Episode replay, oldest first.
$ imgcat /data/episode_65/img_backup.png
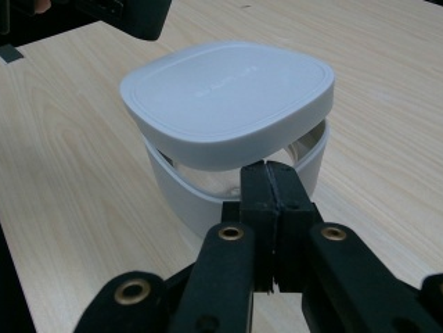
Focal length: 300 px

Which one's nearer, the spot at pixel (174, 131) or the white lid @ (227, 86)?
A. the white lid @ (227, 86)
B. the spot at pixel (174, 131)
B. the spot at pixel (174, 131)

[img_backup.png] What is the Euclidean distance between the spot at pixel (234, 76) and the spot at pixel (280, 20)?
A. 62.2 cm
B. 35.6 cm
B. 35.6 cm

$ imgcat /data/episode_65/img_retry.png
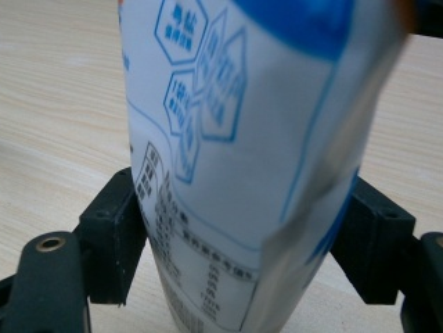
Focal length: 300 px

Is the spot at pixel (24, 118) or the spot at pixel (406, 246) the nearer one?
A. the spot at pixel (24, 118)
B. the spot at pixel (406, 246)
B. the spot at pixel (406, 246)

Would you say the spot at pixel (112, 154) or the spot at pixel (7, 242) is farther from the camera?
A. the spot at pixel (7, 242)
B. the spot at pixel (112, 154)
B. the spot at pixel (112, 154)

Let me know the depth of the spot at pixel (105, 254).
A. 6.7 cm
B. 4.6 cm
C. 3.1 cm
A. 6.7 cm

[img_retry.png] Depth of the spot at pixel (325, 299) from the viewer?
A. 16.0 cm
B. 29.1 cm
A. 16.0 cm

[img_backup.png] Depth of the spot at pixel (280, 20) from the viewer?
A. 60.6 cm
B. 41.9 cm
B. 41.9 cm

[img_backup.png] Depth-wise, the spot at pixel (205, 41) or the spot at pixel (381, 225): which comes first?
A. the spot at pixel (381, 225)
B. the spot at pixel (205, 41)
A. the spot at pixel (381, 225)

